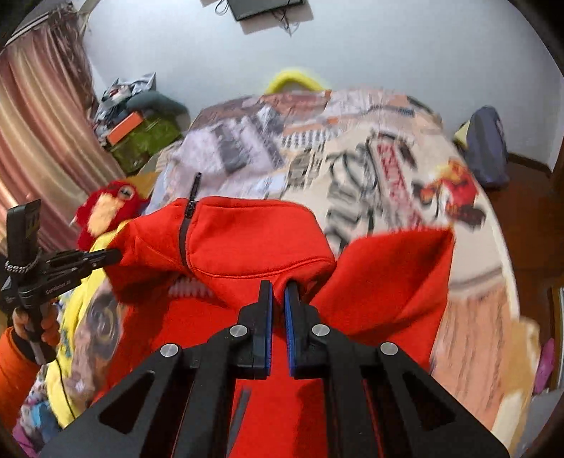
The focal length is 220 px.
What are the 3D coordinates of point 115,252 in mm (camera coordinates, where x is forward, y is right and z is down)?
(209, -203, 28)

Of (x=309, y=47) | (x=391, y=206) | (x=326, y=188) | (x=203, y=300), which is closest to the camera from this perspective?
(x=203, y=300)

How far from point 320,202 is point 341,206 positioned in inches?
1.23

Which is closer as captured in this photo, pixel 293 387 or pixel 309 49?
pixel 293 387

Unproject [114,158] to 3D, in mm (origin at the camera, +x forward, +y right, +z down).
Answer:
(1312, -1339, -579)

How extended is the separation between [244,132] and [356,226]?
0.395 metres

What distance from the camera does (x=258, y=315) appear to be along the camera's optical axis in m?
0.093

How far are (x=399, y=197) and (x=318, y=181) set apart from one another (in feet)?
0.492

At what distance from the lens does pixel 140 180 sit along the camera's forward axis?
792 millimetres

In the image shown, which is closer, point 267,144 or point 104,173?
point 267,144

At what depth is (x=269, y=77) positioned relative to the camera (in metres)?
1.104

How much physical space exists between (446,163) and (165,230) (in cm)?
49.0

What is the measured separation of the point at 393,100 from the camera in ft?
1.484

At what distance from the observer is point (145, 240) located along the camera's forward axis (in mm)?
205

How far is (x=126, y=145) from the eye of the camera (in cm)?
117.9

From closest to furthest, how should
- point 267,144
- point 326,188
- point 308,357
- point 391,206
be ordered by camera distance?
point 308,357
point 391,206
point 326,188
point 267,144

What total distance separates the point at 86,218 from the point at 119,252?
0.534 meters

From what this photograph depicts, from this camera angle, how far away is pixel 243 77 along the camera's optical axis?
1129 millimetres

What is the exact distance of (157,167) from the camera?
0.935 m

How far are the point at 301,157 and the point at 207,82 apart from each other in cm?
126.2

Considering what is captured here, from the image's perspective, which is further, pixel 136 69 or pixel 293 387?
pixel 136 69

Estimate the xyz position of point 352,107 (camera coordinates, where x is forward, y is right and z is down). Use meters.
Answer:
(0.485, 0.186, -0.316)

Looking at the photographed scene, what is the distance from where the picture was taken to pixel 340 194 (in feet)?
1.098
